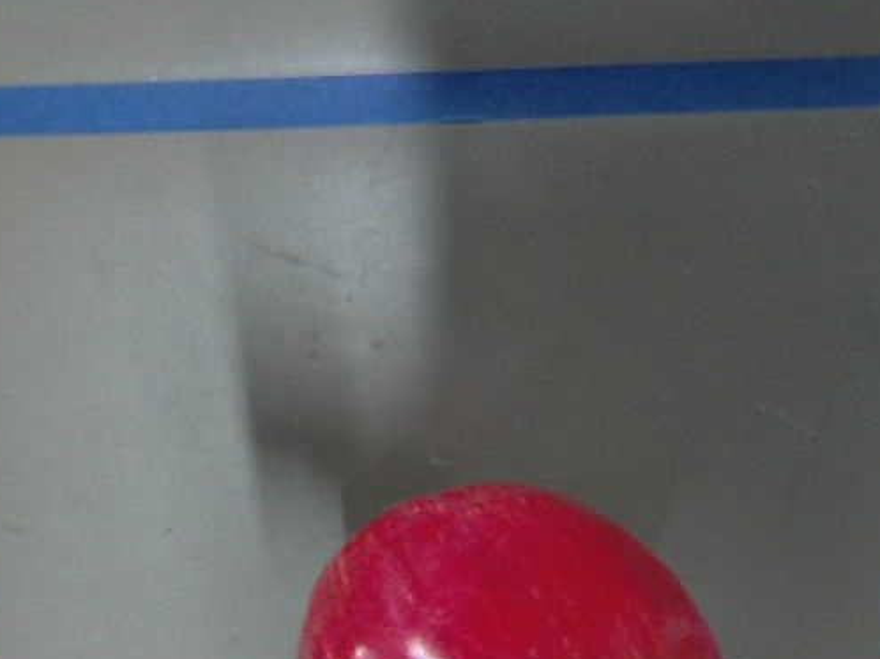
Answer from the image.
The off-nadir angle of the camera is 12°.
